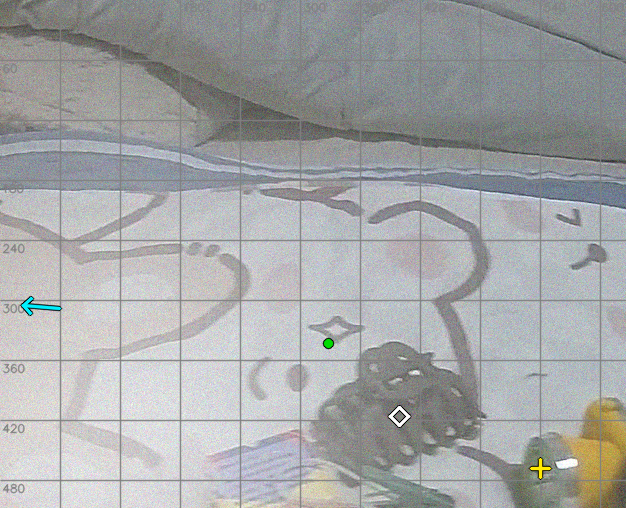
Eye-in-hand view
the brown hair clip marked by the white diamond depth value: 13 in
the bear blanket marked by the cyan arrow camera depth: 17 in
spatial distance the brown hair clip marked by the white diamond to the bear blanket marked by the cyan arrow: 11 in
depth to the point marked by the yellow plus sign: 12 in
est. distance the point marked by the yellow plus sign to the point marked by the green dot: 7 in
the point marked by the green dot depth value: 17 in
